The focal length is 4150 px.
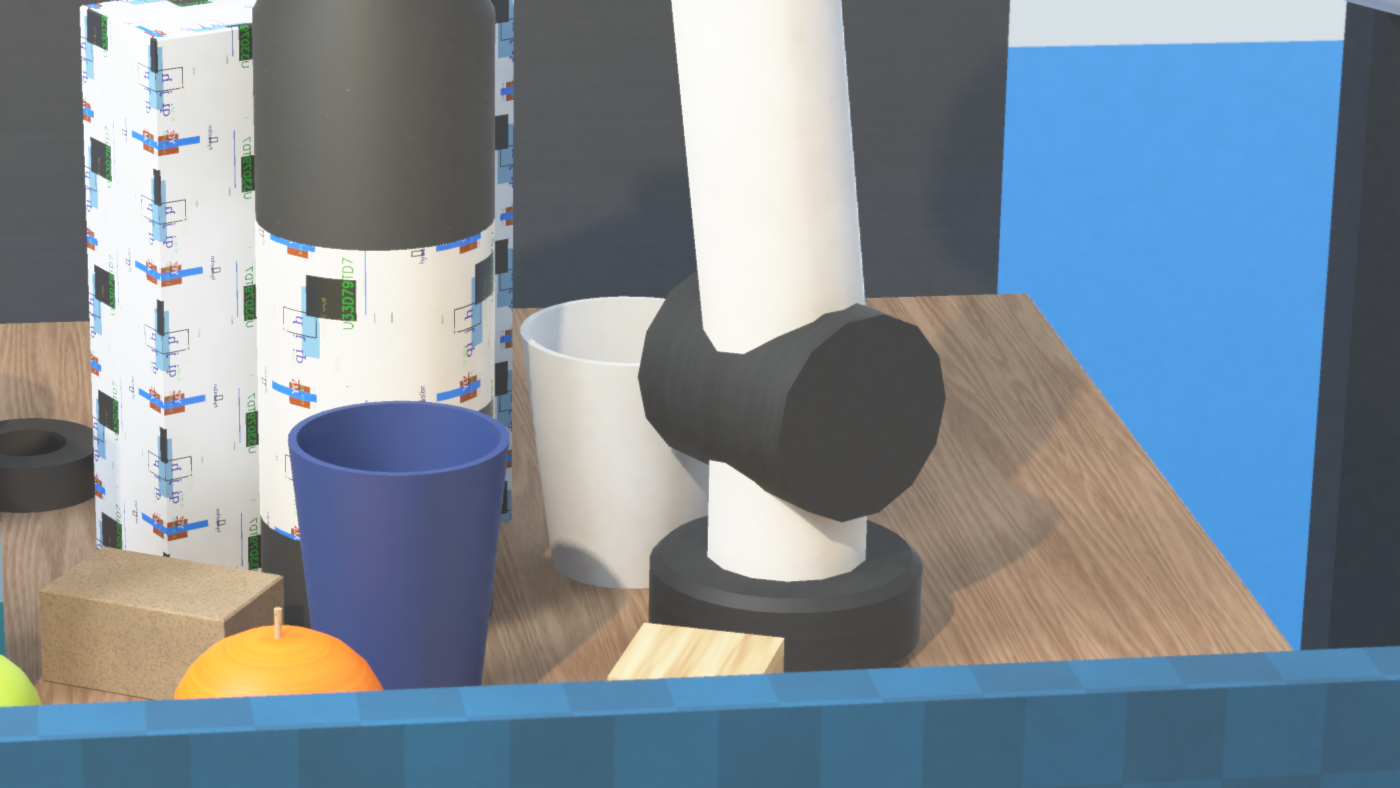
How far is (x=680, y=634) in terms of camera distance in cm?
142.7

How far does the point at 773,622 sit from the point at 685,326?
11.3cm

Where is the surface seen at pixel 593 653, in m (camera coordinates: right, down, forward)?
(-0.039, 0.096, 1.539)

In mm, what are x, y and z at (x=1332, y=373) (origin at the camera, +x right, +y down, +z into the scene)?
(462, -15, 3032)

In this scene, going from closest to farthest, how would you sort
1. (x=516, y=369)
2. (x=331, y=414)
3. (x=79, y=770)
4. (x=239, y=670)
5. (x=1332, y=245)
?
(x=79, y=770) → (x=239, y=670) → (x=331, y=414) → (x=516, y=369) → (x=1332, y=245)

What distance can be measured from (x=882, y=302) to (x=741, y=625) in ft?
1.538

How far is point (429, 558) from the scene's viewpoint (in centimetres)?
141.3

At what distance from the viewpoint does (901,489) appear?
1.513m

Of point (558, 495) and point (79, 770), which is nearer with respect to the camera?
point (79, 770)

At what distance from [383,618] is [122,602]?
0.115 meters

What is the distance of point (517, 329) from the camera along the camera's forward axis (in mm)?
1899

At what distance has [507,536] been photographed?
1651 millimetres

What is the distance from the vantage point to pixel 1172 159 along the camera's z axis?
5672 mm

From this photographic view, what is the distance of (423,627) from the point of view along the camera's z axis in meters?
1.424

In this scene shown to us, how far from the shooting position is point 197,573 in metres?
1.509

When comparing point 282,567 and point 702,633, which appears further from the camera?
point 282,567

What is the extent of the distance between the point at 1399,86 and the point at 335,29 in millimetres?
1596
